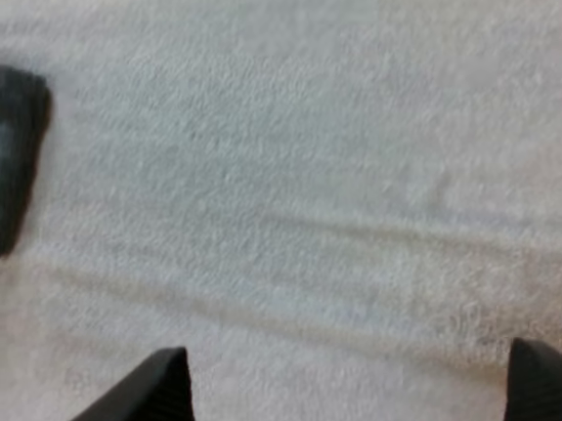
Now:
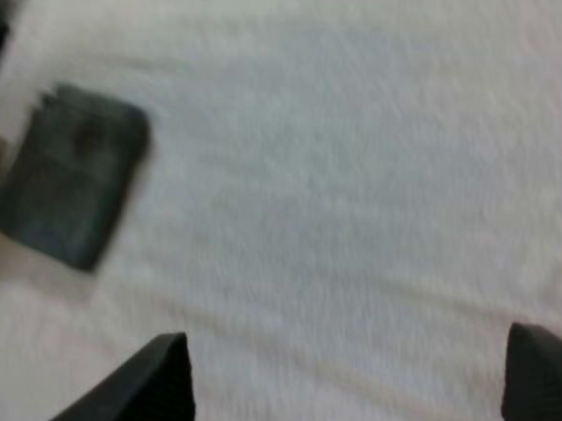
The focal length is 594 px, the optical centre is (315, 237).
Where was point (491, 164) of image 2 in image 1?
[368, 88]
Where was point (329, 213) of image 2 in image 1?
[215, 156]
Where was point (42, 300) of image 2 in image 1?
out of view
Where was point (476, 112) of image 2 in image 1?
[349, 38]
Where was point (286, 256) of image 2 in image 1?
[175, 205]
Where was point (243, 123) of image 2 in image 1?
[114, 74]
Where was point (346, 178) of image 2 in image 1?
[228, 118]
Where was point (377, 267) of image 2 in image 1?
[269, 203]
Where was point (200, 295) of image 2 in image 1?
[88, 258]
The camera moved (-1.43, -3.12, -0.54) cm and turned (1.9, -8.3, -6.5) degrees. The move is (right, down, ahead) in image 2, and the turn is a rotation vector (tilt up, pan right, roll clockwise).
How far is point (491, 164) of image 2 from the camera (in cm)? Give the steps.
In image 1: (368, 88)
Lens distortion: small
Without the rotation = (368, 88) rotated by (-1.9, 8.3, 6.5) degrees = (471, 117)
Shift in y = 117 - 164 = -47 px
Pixels from centre = 117 - 237 = -120 px
Depth = (focal length * move down - pixels from centre * move ahead) / shift = (594 * (-3.12) - (-120) * (-0.54)) / (-47) = (-1853.28 - 64.8) / (-47) = -1918.08 / (-47) = 40.8 cm
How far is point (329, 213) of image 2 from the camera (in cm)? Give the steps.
In image 1: (215, 156)
Lens distortion: small
Without the rotation = (215, 156) rotated by (-1.9, 8.3, 6.5) degrees = (311, 171)
Shift in y = 171 - 213 = -42 px
Pixels from centre = 171 - 237 = -66 px
Depth = (focal length * move down - pixels from centre * move ahead) / shift = (594 * (-3.12) - (-66) * (-0.54)) / (-42) = (-1853.28 - 35.64) / (-42) = -1888.92 / (-42) = 45.0 cm
